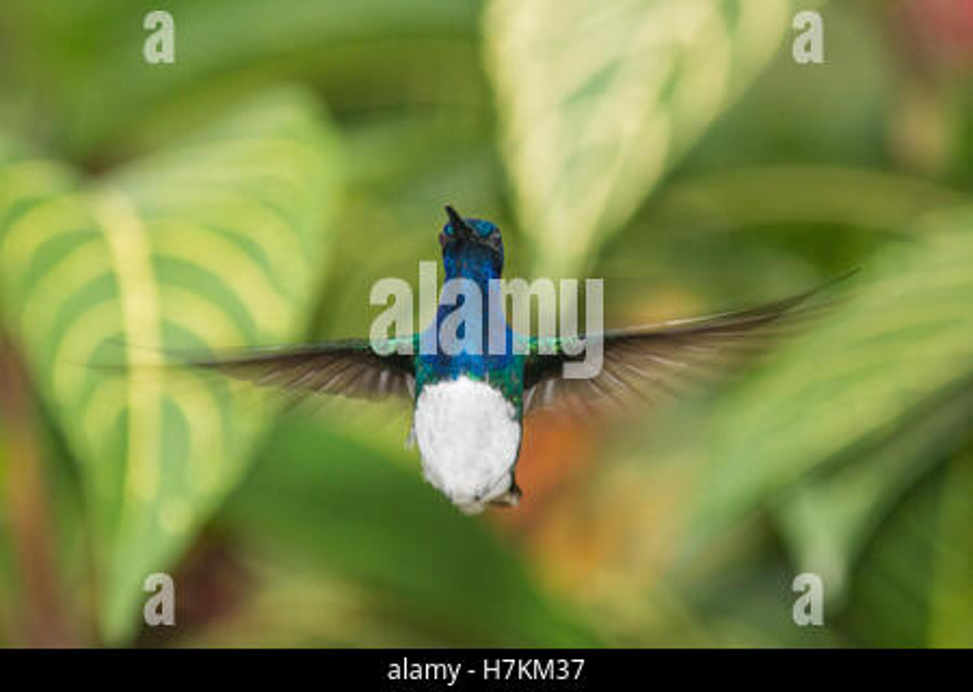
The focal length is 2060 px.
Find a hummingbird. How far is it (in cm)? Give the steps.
Location: (496, 379)
Opposite edges: (184, 362), (803, 310)
Span in pixels = √((803 - 184)² + (362 - 310)²) = 621 px
Physical span ≈ 11.5 cm
Distance = focal length × physical span / span in pixels = 2060 × 11.5 / 621 = 38.1 cm
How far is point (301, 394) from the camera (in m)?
0.393
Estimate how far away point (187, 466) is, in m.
0.368
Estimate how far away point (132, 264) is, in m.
0.404
